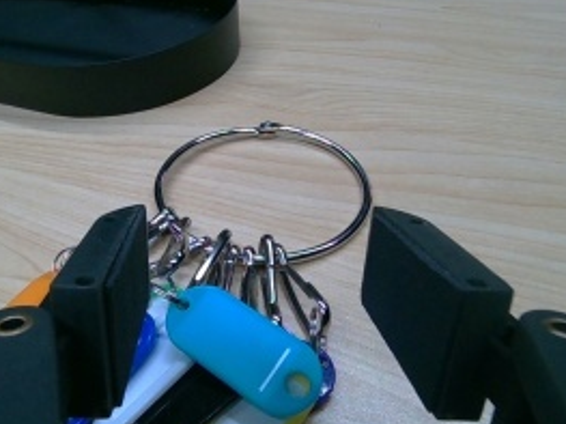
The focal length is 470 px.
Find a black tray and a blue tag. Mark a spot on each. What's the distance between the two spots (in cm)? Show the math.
Black tray: pixel (78, 41), depth ≈ 32.5 cm
Blue tag: pixel (248, 351), depth ≈ 12.5 cm
Difference in the image plane ≈ 19.3 cm
Depth difference = 32.5 − 12.5 = 20.0 cm
Straight-line distance = √(difference in the image plane² + depth difference²) = √(19.3² + 20.0²) = 27.8 cm
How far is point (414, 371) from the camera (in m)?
0.08
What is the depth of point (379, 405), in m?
0.13
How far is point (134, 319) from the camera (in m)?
0.09
